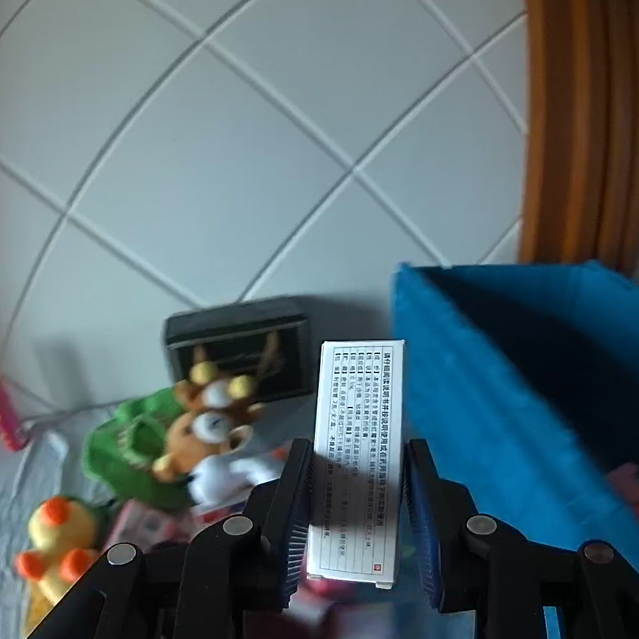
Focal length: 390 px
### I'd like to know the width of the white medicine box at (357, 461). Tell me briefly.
Approximately 2.5 cm.

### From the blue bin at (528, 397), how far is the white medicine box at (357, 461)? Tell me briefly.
It's about 22.6 cm.

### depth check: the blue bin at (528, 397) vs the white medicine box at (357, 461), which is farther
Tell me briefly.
The blue bin is further.

